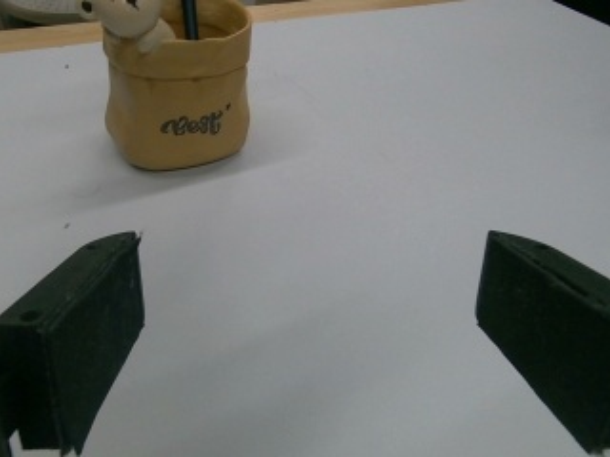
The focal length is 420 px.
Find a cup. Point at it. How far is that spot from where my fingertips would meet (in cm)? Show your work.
Where the fingertips would meet: pixel (302, 256), depth: about 11.4 cm
Cup: pixel (180, 90), depth: about 20.9 cm
Forward = object depth - fingertip depth = 20.9 - 11.4 = 9.5 cm
Right of the fingertips: about -5.4 cm
Down from the fingertips: about -7.7 cm
Distance = sqrt(forward^2 + right^2 + down^2) = sqrt(9.5^2 + (-5.4)^2 + (-7.7)^2) = 13.4 cm
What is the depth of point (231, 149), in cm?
25.1
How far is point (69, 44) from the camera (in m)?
0.386
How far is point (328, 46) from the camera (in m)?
0.386
